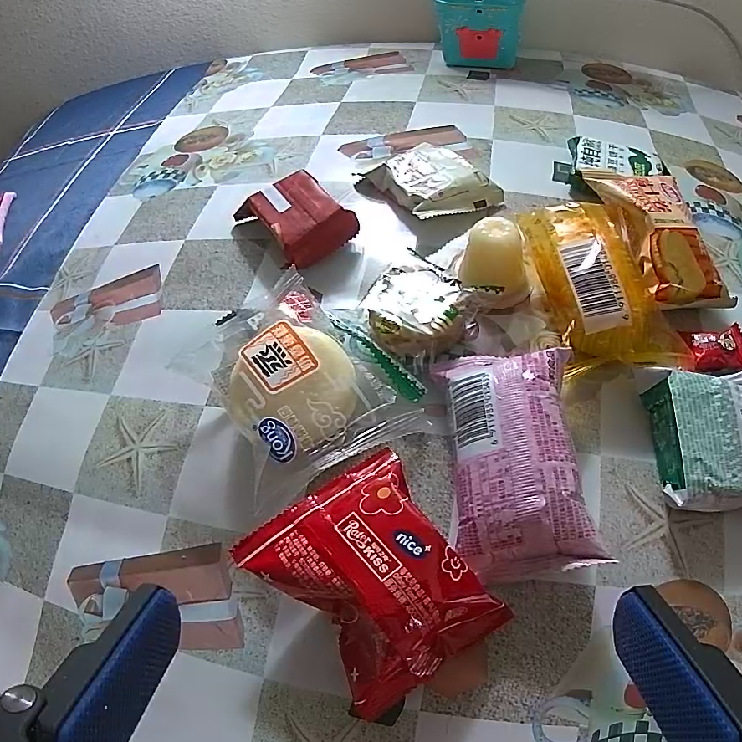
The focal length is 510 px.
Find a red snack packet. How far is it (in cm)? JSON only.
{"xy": [355, 552], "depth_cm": 17.5}
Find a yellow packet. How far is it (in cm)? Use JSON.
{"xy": [602, 306], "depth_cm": 21.8}
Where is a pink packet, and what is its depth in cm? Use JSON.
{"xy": [523, 518], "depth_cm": 18.1}
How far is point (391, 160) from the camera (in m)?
0.301
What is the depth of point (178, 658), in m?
0.201
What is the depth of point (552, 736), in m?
0.176
